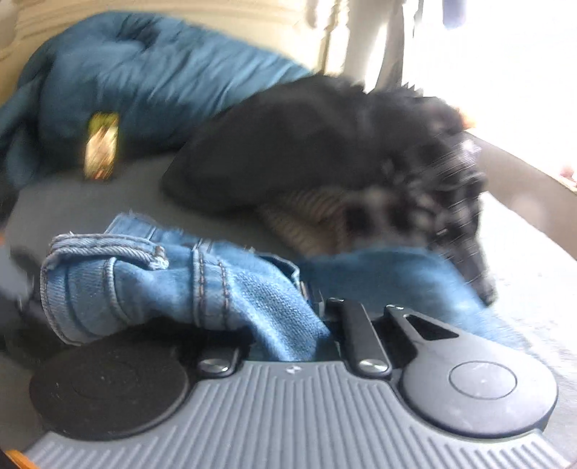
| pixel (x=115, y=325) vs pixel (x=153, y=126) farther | Pixel (x=153, y=126). |
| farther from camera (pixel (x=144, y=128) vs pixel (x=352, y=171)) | Pixel (x=144, y=128). |
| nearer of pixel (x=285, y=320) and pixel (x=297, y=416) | Pixel (x=297, y=416). |
